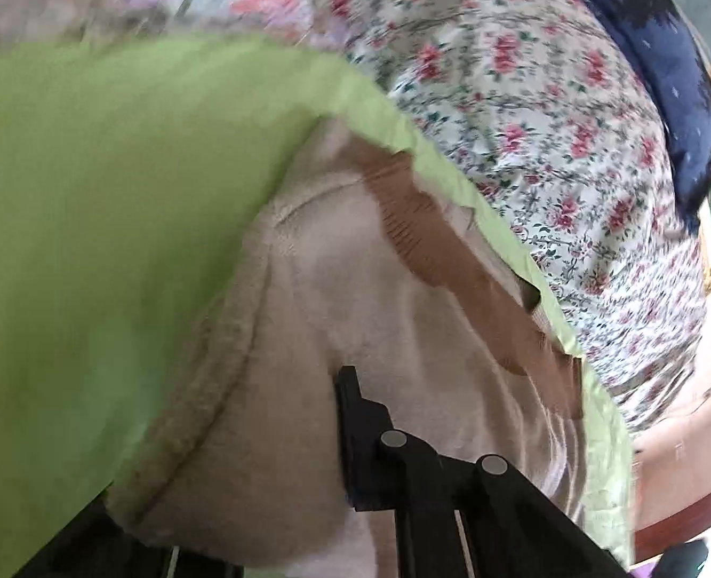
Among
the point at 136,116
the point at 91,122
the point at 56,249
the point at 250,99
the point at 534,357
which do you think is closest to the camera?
the point at 56,249

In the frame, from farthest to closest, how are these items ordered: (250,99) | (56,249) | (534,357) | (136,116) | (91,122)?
(534,357), (250,99), (136,116), (91,122), (56,249)

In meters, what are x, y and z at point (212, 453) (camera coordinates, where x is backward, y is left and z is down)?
(-0.069, 0.035, 0.041)

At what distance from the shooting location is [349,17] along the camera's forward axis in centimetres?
32.3

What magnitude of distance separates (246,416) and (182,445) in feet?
0.062

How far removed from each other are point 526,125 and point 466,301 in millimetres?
277

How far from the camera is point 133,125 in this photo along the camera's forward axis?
5.33 inches

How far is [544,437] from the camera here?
0.206m

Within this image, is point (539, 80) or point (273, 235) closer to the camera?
point (273, 235)

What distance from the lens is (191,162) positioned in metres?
0.152

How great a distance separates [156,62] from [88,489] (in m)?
0.254

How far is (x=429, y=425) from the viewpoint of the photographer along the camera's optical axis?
141mm

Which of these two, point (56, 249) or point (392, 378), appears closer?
point (56, 249)

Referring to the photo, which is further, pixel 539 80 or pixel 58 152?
pixel 539 80

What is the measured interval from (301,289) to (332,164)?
10.3cm

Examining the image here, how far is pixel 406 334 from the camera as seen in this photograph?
0.166 metres

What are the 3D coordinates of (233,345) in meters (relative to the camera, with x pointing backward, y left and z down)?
(-0.091, 0.035, 0.016)

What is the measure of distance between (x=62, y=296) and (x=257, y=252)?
0.253ft

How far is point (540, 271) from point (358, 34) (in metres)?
0.437

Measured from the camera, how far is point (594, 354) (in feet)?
1.848

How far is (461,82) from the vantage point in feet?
1.093

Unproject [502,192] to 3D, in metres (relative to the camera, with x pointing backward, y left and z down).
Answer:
(-0.428, -0.212, -0.136)

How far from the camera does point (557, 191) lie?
0.403 metres
